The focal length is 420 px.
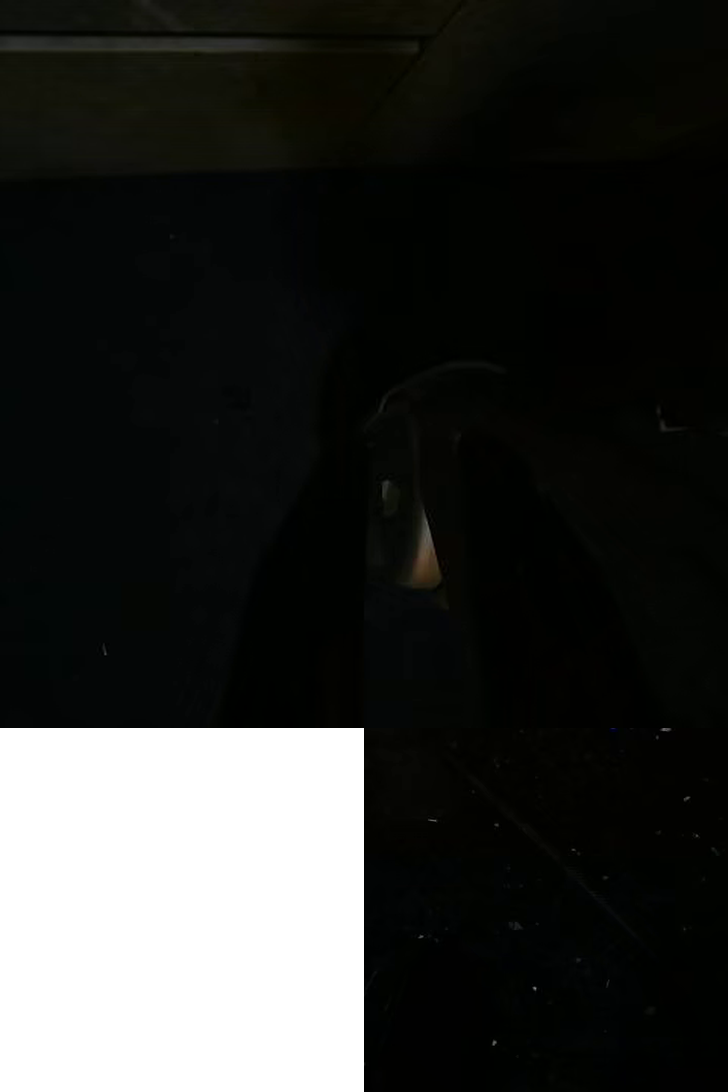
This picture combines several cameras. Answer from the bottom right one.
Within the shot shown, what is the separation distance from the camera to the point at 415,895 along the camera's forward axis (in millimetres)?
133

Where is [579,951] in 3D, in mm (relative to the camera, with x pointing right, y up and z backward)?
(9, -12, -123)

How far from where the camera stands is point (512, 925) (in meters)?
0.127

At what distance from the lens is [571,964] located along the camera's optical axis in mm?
120

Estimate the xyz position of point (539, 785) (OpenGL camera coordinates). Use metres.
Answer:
(-0.003, 0.051, -0.168)

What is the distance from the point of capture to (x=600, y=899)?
0.134 meters

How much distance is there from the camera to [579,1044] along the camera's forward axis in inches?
4.26

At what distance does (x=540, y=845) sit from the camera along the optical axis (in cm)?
14.8

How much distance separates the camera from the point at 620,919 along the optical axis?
5.13 inches

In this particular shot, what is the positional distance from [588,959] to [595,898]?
2.2 centimetres

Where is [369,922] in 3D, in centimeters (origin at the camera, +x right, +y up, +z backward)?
(-5.4, -0.4, -12.6)

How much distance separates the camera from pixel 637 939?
0.126 metres

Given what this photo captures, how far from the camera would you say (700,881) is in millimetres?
140
